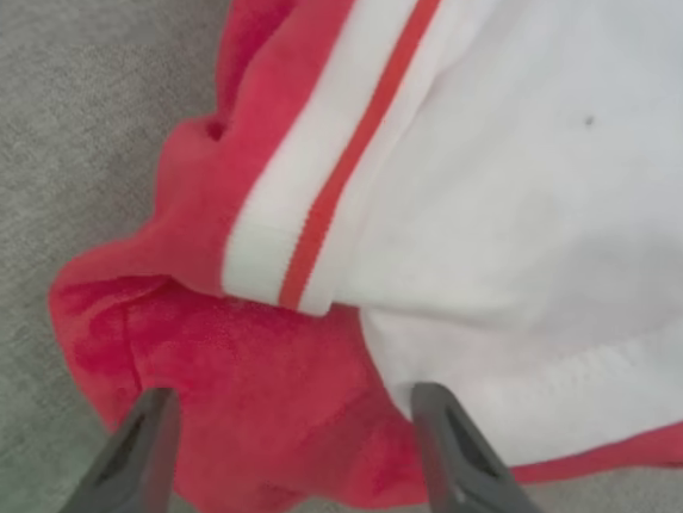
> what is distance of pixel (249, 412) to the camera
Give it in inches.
4.3in
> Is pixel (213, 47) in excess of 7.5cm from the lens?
yes
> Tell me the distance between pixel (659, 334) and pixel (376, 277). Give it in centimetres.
5.2cm
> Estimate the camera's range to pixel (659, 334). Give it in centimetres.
10.4cm
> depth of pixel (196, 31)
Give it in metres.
0.158m
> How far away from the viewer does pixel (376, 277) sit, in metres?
0.093m
